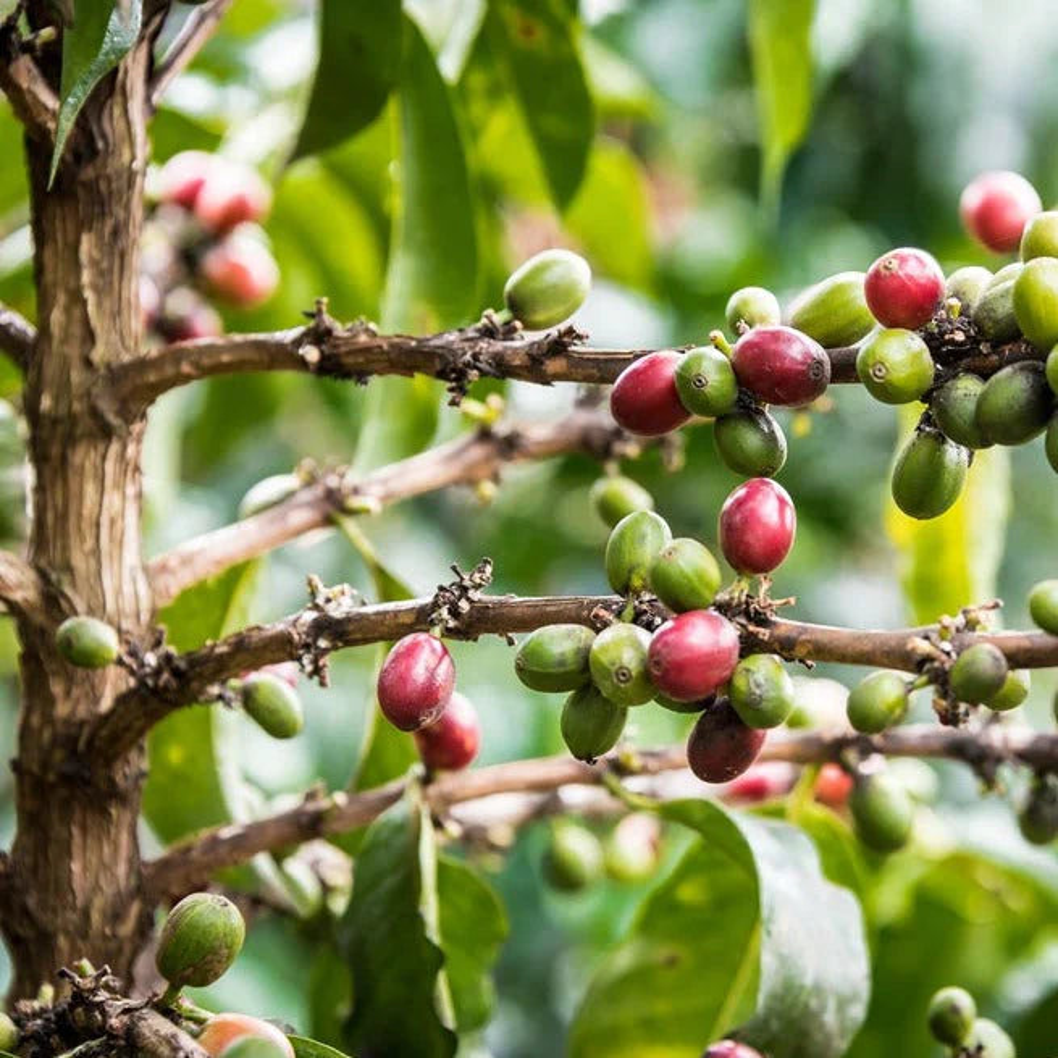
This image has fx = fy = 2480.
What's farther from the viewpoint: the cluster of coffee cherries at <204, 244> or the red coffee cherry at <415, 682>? the cluster of coffee cherries
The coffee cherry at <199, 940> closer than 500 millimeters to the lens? yes
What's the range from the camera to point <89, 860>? 436 millimeters
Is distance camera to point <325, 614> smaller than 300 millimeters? no
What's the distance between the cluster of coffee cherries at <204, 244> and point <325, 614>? 228 millimeters
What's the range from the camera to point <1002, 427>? 342 millimeters
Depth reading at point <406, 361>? 393 millimeters
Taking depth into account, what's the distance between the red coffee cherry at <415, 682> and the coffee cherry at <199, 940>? 50 millimeters
